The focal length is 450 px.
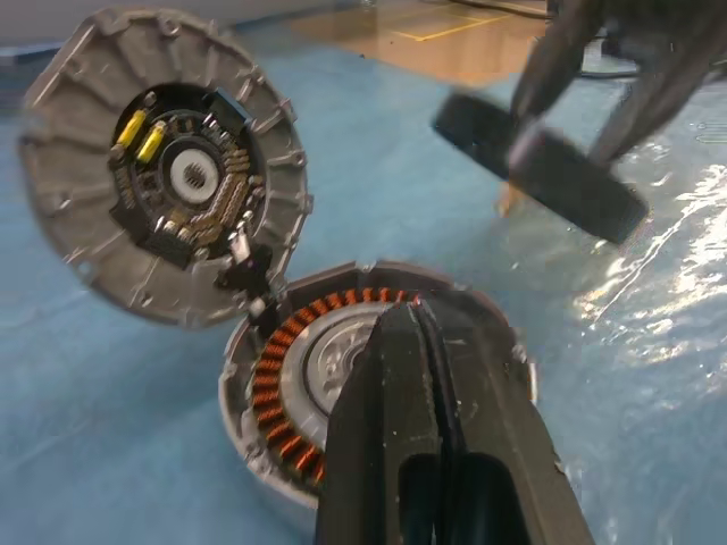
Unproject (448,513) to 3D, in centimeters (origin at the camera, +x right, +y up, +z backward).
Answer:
(1.2, -3.4, -6.4)

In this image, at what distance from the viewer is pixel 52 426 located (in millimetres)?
154

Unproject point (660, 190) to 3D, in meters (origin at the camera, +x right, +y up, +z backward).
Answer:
(0.188, 0.056, -0.281)

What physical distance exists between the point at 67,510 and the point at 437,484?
0.13 meters

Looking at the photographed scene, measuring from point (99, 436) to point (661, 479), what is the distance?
7.30 inches

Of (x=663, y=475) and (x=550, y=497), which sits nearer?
(x=550, y=497)

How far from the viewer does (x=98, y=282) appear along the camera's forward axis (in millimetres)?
110

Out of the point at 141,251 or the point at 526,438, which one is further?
the point at 141,251

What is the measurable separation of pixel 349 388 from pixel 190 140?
0.10 metres

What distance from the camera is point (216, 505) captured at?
0.441 ft

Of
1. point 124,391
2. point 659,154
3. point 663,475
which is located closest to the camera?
point 663,475

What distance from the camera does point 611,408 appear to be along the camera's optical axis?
6.34 inches

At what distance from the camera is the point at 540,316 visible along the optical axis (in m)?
0.20

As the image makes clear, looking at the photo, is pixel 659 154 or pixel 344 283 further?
pixel 659 154

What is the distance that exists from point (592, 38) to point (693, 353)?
13.5 centimetres

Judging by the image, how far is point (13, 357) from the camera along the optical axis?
0.580ft

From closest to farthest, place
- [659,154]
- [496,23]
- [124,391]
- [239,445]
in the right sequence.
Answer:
[239,445], [124,391], [659,154], [496,23]

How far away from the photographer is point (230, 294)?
141 mm

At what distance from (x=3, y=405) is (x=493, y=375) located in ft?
0.58

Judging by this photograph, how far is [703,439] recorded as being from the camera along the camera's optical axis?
0.498ft

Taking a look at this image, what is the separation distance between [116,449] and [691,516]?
18.1 cm

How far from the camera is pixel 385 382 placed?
66mm

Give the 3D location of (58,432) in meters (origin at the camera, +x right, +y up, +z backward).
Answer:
(-0.105, -0.053, -0.152)
